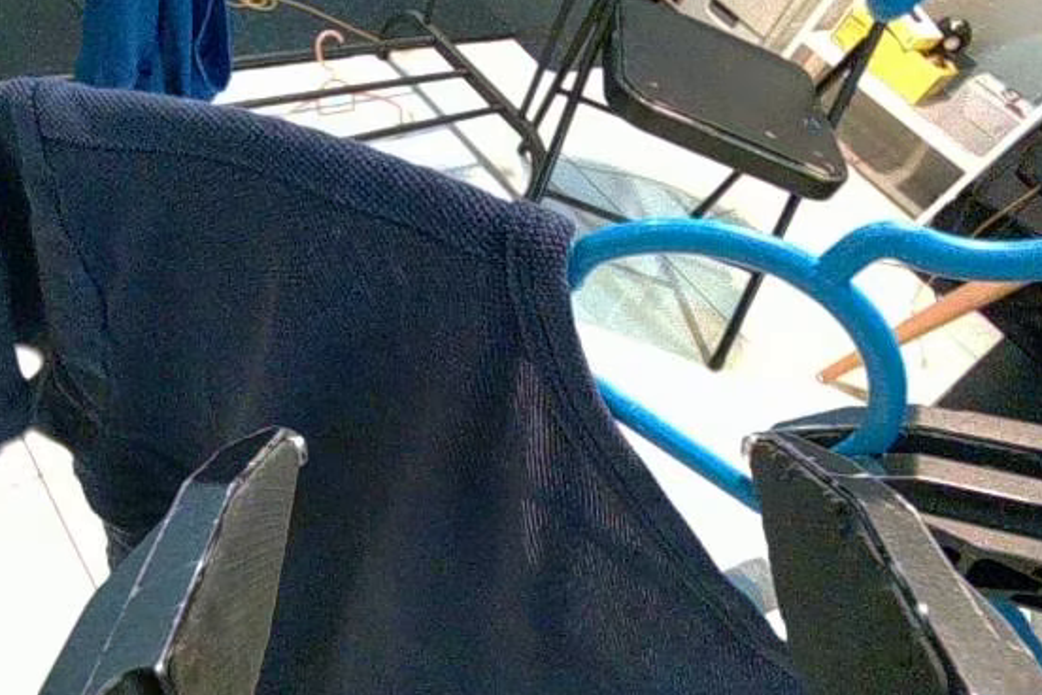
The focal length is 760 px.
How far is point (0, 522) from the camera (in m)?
0.785
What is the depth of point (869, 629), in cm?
7.6
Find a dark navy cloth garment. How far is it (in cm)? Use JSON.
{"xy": [155, 27], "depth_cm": 78.5}
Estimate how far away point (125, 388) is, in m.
0.221
